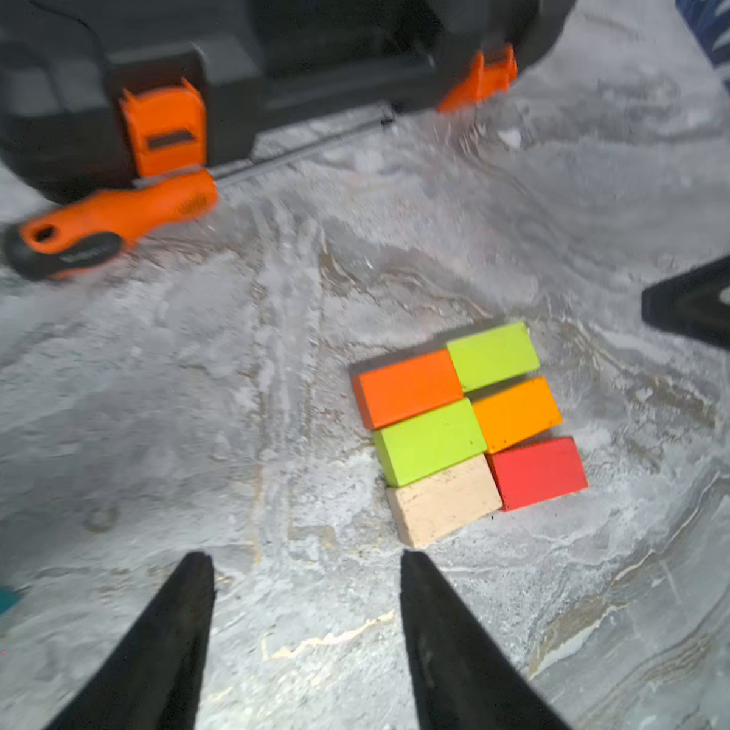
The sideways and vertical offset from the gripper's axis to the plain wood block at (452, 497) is 3 inches to the right and 3 inches down.
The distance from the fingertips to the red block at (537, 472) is 8 inches.
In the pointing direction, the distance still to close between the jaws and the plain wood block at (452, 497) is 4 inches.
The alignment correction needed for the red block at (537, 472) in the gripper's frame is 5 inches to the right and 3 inches down.
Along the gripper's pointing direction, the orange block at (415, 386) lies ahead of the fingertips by 5 inches.
